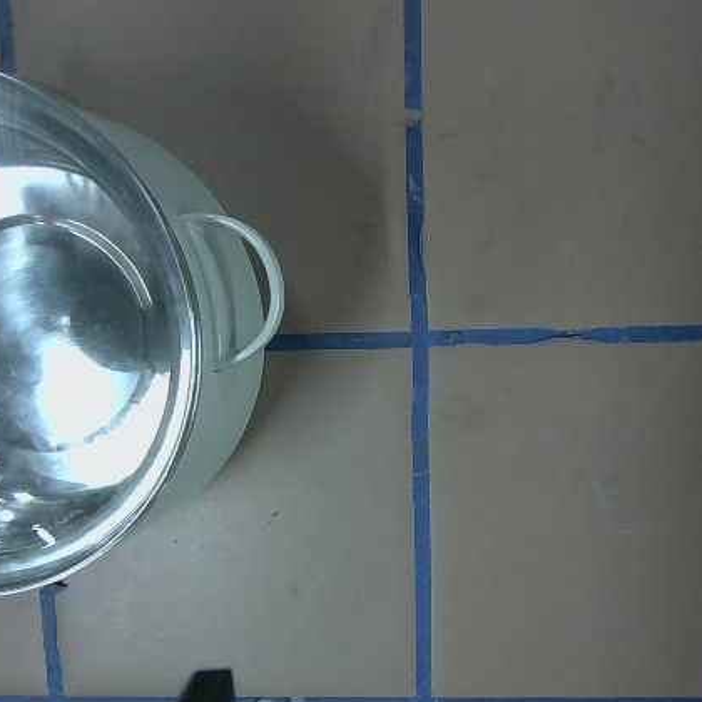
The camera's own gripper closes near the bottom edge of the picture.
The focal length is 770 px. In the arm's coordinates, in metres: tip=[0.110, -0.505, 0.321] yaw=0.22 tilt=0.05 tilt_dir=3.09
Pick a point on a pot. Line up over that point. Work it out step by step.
Pot: at (72, 326)
Spot straight below the gripper: (455, 454)
Offset right in the picture ≈ -0.215 m
Offset up in the picture ≈ 0.081 m
Picture right, in the arm's axes = (cos(yaw), sin(yaw)) = (cos(0.22), sin(0.22)) = (0.976, 0.218)
Picture up, in the arm's axes = (-sin(yaw), cos(yaw)) = (-0.218, 0.976)
Move = offset right * picture right + offset up * picture up = -0.215 * (0.976, 0.218) + 0.081 * (-0.218, 0.976) = (-0.227, 0.032) m
Goal = tip + move = (0.110, -0.505) + (-0.227, 0.032) = (-0.117, -0.473) m
Length of the move = sqrt((-0.227)^2 + 0.032^2) = 0.229 m
Lined up already (within 0.02 m)? 0.229 >= 0.02, so no
